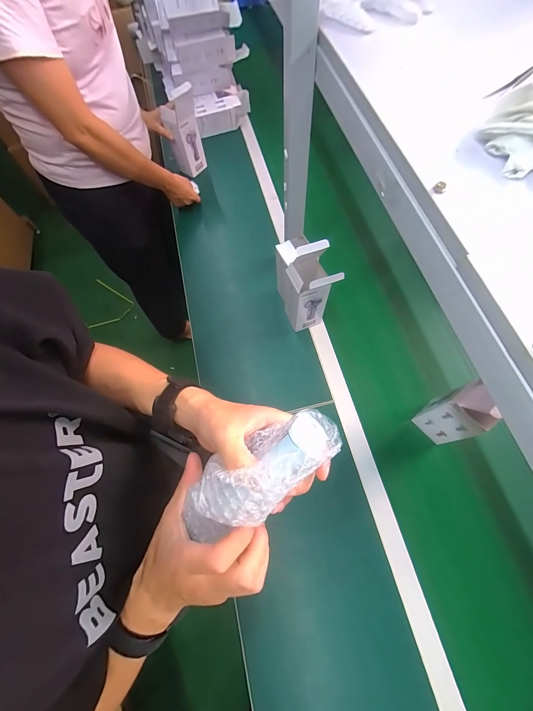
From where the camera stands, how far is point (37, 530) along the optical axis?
0.210 m

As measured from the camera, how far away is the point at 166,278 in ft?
4.114

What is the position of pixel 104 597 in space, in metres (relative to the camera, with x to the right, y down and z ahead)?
(-0.140, 0.209, 0.255)

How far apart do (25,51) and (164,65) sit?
874mm

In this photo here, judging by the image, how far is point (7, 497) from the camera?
19.4 centimetres

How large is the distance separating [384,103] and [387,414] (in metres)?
0.642

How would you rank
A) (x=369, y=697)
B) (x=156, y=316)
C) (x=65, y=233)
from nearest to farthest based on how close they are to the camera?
(x=369, y=697), (x=156, y=316), (x=65, y=233)

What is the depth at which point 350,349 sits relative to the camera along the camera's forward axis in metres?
0.803

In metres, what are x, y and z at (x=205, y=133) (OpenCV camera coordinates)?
(-0.221, -0.798, 1.061)

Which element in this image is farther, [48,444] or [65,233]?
[65,233]

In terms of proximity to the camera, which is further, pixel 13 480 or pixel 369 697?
pixel 369 697

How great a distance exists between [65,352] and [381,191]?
392 mm

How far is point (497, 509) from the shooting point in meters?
0.600

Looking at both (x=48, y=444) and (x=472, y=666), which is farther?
(x=472, y=666)

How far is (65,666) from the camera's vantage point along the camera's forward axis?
0.211 metres

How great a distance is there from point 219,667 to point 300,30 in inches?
67.22

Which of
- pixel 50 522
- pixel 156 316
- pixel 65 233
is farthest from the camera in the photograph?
pixel 65 233

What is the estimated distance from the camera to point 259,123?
50.39 inches

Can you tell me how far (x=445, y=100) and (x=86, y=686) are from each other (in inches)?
35.50

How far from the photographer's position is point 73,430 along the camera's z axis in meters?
0.264

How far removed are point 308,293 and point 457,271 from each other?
354 millimetres

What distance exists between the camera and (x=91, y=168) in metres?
0.728

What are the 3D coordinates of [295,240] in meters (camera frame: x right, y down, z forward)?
(0.065, -0.263, 0.670)
